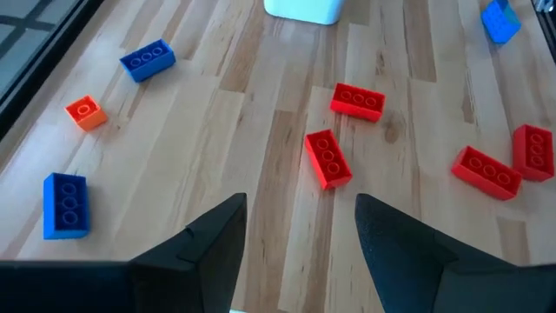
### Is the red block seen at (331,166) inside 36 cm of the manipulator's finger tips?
Yes.

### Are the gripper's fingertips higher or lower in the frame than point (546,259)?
In the frame, the gripper's fingertips appear higher than point (546,259).

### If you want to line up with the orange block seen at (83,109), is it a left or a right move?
Pretty sure it's left.

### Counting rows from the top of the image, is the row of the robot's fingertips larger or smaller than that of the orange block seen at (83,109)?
The row number is larger for the robot's fingertips.

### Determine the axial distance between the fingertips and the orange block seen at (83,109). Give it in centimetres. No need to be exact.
The orange block seen at (83,109): 24 cm.

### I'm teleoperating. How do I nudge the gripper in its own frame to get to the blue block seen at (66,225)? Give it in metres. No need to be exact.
It's 0.22 m to the left, 0.10 m down and 0.14 m forward.

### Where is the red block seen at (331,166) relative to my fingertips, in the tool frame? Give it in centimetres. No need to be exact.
The hand-frame displacement from the fingertips to the red block seen at (331,166) is 5 cm to the right, 6 cm down and 20 cm forward.

